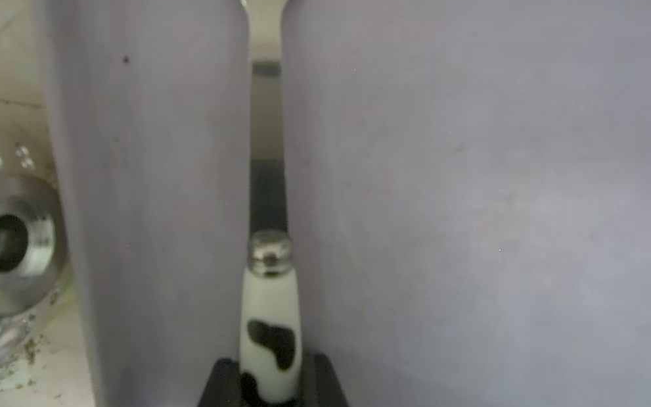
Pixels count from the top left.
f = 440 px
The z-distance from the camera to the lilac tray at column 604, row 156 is 8.4 cm.
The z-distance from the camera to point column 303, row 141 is 8.4 cm.
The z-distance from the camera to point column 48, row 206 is 8.1 cm.
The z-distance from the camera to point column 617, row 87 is 7.9 cm.
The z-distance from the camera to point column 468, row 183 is 8.6 cm.
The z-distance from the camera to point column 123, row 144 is 8.5 cm.
